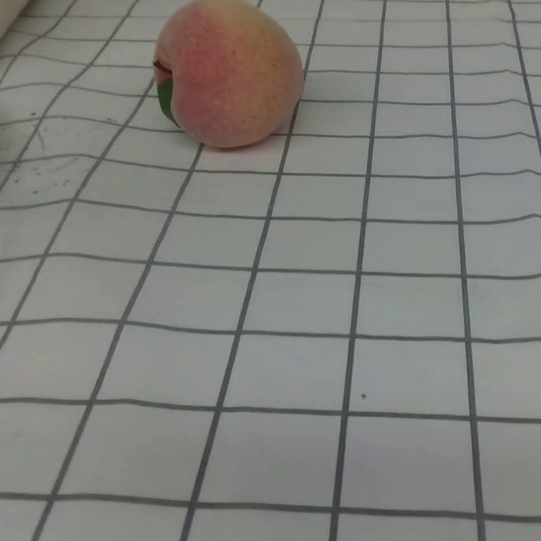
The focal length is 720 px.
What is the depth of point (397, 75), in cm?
47.1
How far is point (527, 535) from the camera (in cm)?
23.3
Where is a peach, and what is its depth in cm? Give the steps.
Pixel: (228, 66)
Opposite edges: (154, 74), (302, 74)
Size in pixels = 302 - 154 = 148 px
Real size: about 7.9 cm
Depth = focal length * real size / size in pixels = 720 * 7.9 / 148 = 38.4 cm
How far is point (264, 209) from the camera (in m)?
0.365
